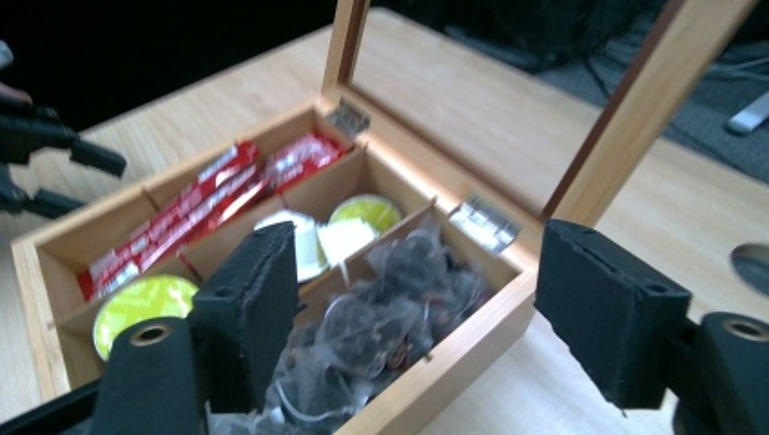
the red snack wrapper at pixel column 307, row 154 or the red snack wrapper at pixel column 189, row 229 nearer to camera the red snack wrapper at pixel column 189, row 229
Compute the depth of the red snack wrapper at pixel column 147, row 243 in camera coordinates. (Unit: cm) 26 centimetres
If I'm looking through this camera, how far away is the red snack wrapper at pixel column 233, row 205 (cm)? 26 centimetres
